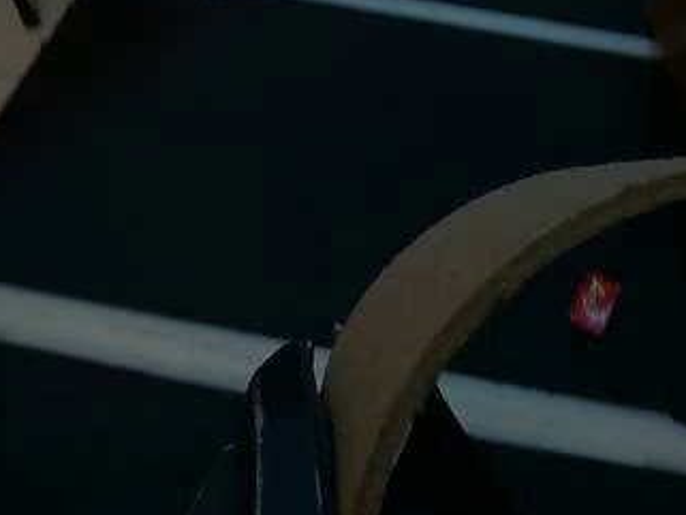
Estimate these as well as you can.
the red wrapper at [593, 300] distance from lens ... 38.3 in
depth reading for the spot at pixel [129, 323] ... 36.4 in
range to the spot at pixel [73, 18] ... 48.3 in
